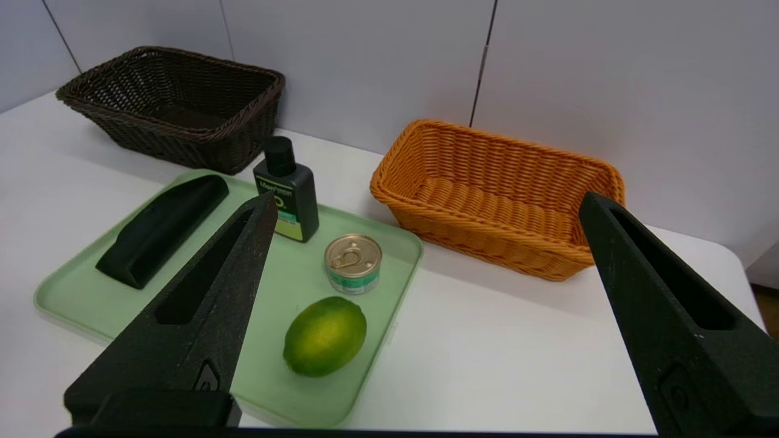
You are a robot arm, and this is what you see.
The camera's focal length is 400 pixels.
Q: Width across the tin can, please. I need it in centimeters.
A: 6.1cm.
Q: need width of the lime
I need it in centimeters.
A: 8.1cm.
Q: Distance, the lime at <325, 333> to the green tray at <85, 298>? I need it in centimeters.
A: 28.8cm.
